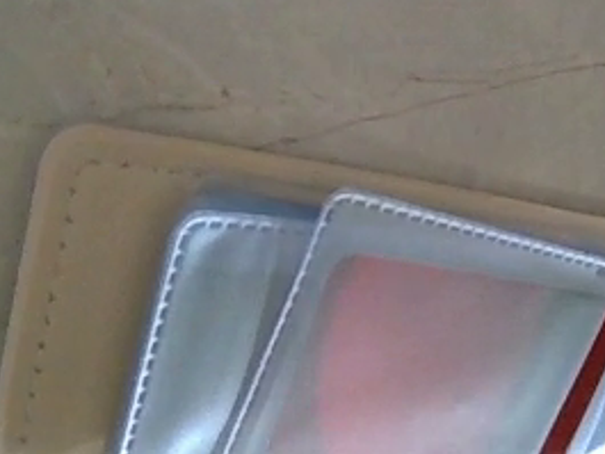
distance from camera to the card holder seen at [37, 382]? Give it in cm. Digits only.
10.7
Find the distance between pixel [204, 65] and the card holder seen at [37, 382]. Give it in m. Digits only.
0.042
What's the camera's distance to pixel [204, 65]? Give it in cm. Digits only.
9.9
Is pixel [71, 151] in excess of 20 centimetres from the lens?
No.
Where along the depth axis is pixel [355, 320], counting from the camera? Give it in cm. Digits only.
12.0
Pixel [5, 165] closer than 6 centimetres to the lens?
No.
